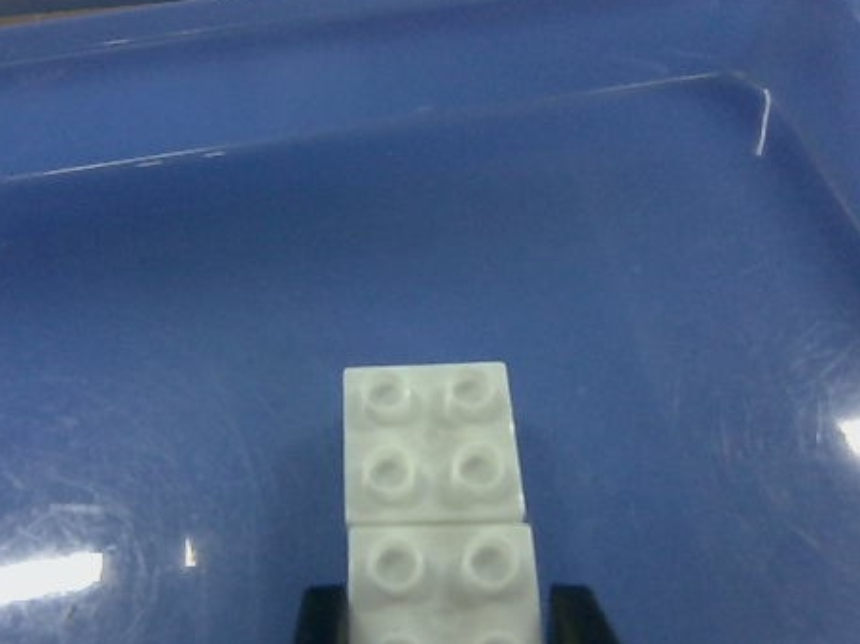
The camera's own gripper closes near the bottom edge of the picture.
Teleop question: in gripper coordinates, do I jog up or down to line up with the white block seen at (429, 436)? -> Up
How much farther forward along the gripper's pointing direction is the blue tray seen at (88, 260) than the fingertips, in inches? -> 2.4 inches
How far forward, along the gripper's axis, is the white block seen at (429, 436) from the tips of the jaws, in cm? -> 0.9 centimetres
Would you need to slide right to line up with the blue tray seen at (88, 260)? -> No
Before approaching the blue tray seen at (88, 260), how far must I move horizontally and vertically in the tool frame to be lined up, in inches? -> 3.3 inches to the left, 2.6 inches up
